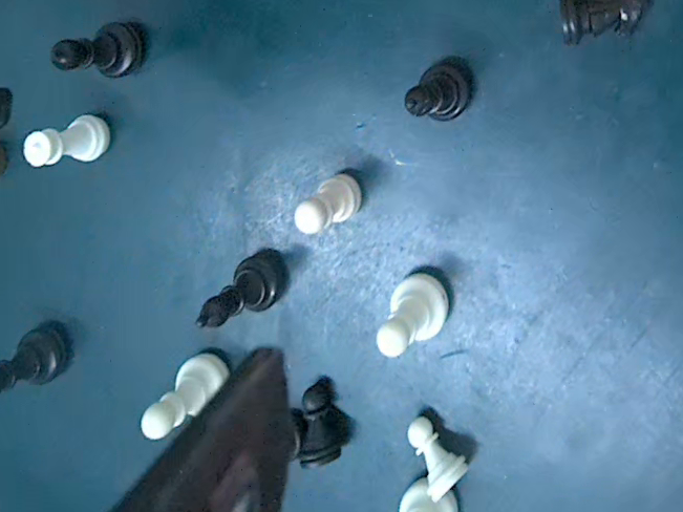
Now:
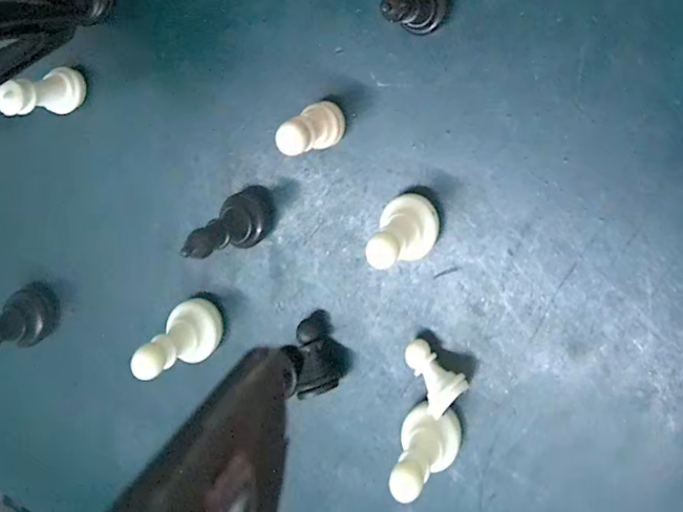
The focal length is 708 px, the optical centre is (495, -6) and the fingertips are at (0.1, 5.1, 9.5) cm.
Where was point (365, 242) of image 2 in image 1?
[375, 318]
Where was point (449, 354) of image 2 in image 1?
[451, 434]
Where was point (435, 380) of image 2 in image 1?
[437, 460]
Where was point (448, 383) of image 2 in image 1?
[449, 466]
